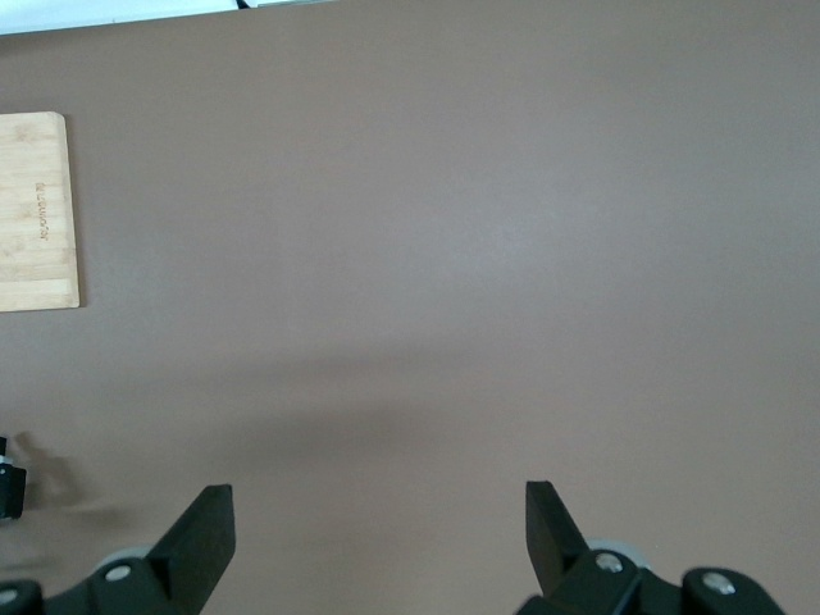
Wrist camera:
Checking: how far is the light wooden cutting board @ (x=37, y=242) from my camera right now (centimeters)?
60.5 centimetres or so.
